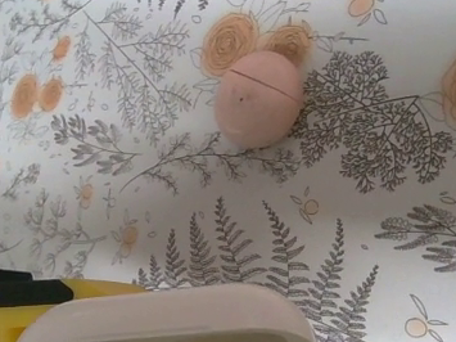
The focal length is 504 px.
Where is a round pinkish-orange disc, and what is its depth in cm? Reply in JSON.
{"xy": [261, 100], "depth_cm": 24.7}
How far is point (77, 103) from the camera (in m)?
0.38
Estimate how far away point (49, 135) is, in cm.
39.6
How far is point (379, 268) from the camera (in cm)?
21.9
